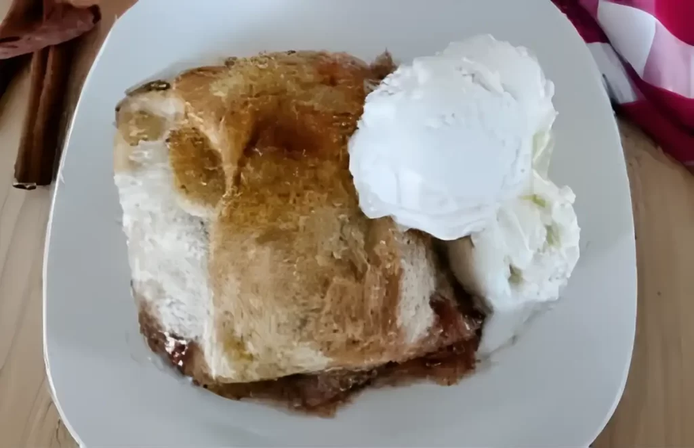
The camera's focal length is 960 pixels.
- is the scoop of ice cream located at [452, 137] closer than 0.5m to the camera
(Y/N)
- Y
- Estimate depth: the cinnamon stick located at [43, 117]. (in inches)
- 13.9in
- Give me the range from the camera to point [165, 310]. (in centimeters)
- 29.6cm
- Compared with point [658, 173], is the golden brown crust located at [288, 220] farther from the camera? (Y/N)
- N
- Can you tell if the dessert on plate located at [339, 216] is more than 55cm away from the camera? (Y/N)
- N
